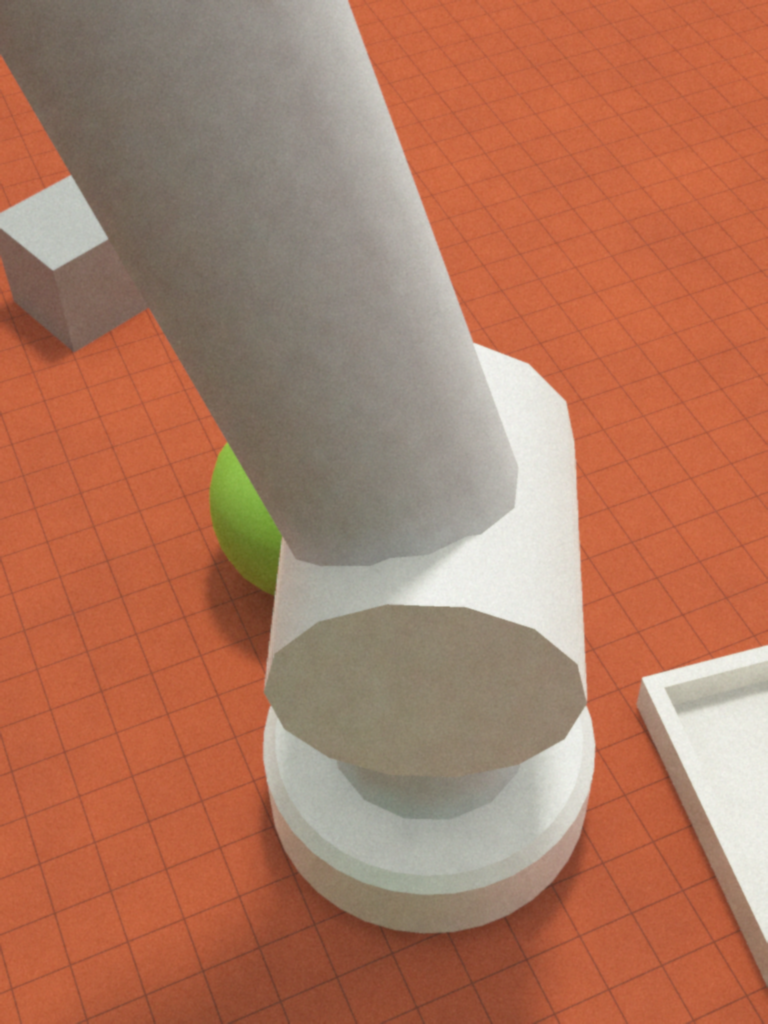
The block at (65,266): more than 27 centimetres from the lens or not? yes
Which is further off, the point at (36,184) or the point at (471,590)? point at (36,184)
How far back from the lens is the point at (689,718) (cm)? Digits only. 48.0
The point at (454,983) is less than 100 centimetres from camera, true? yes
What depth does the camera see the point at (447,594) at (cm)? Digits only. 32.0
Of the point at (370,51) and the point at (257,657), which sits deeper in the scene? point at (370,51)
